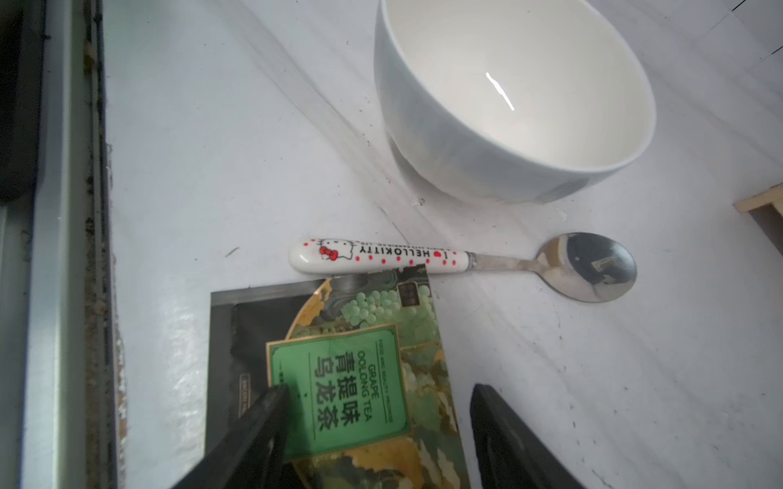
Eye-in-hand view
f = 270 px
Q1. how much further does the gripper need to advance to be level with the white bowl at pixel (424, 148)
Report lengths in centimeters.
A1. 4.4 centimeters.

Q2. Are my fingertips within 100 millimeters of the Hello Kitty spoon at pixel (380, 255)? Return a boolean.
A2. True

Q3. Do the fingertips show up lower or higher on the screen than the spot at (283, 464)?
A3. Higher.

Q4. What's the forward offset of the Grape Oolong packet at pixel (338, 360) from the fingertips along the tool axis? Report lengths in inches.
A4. 0.4 inches.

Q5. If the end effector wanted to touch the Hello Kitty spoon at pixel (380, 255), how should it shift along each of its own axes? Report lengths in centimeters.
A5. 0.1 centimeters left; 3.0 centimeters up; 4.3 centimeters forward.

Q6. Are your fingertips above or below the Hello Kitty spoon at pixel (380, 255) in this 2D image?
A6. Below.

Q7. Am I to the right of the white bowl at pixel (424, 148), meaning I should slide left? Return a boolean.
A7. False

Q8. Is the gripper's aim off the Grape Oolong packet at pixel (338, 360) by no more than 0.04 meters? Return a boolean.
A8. True

